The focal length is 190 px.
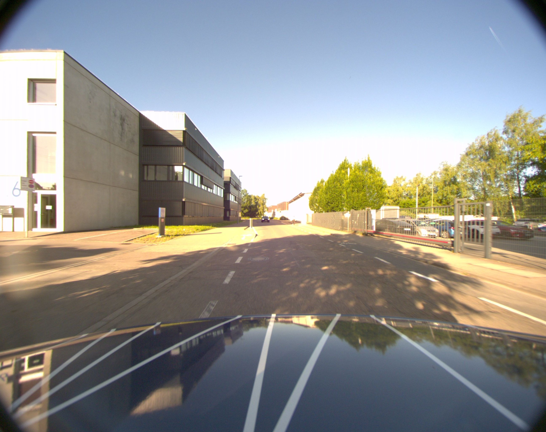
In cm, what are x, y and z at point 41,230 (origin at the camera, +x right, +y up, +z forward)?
(-1488, -77, 1225)

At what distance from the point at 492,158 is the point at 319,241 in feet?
143

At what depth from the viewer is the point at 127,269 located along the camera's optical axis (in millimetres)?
6260

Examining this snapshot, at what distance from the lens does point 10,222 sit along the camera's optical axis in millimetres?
12046

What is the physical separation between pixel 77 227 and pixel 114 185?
4.62 m

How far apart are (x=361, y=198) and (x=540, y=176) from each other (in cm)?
3337

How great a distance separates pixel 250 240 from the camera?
43.4ft

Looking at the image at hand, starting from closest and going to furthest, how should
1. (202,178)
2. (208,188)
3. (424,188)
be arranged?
(202,178) < (208,188) < (424,188)

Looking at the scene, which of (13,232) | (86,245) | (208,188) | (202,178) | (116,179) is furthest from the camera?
(208,188)

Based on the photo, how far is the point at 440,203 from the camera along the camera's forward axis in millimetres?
46336

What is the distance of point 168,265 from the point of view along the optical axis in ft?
22.6

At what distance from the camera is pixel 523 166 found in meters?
31.9

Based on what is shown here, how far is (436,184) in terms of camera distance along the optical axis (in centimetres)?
4649

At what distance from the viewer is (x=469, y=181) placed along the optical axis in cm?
3979

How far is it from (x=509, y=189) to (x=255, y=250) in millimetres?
45676

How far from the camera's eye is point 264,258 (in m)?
7.83

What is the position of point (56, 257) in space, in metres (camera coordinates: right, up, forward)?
(-8.38, -1.52, 7.38)

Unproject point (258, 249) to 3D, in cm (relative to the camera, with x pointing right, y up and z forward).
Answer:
(-80, -161, 977)

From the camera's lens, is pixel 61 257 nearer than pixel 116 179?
Yes

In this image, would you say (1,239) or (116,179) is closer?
(1,239)

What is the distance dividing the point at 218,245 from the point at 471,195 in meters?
50.9

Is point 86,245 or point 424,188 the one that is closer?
point 86,245

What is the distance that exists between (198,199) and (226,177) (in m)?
19.7
